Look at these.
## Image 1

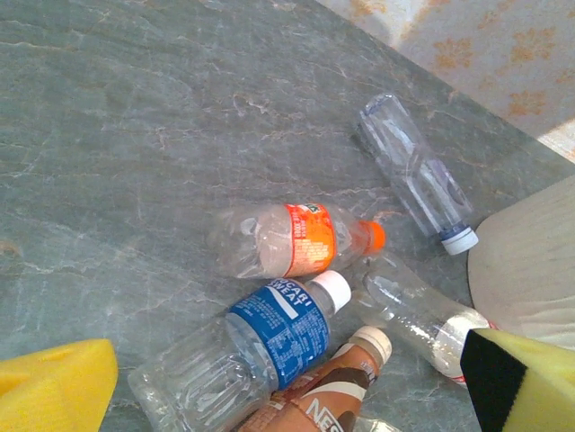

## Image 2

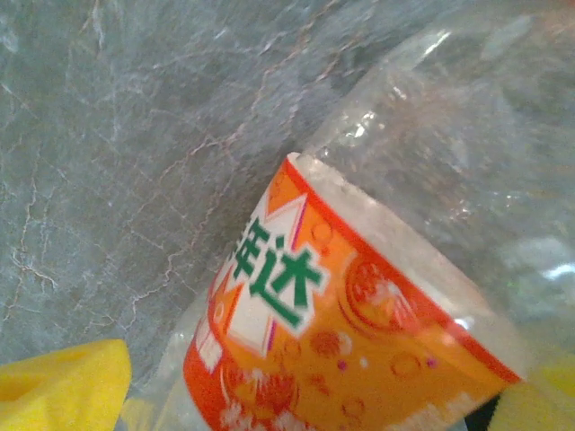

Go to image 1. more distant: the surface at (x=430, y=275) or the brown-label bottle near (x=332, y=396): The surface at (x=430, y=275)
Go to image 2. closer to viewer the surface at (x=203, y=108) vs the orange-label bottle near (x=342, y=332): The orange-label bottle near (x=342, y=332)
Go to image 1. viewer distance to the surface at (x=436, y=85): 50.9 centimeters
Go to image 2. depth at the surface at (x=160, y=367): 14.3 centimeters
